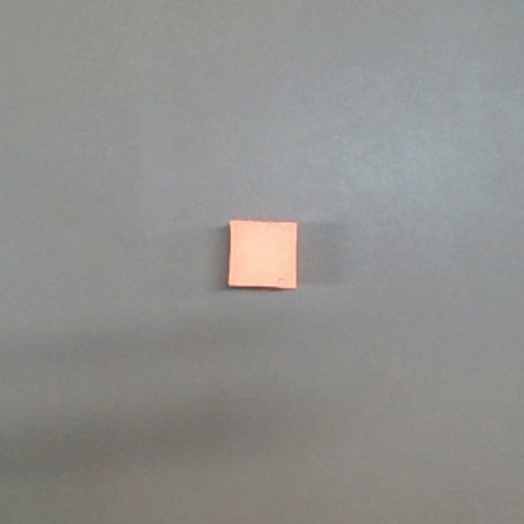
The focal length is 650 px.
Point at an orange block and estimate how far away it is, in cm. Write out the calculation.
Location: (260, 245)
Edge pixels: (263, 221), (263, 287)
Apparent span = 287 - 221 = 66 px
Physical span: about 6.0 cm
Distance = focal length * physical span / apparent span = 650 * 6.0 / 66 = 59.1 cm
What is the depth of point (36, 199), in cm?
64.5
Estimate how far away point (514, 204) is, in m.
0.64
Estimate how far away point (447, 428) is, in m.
0.67
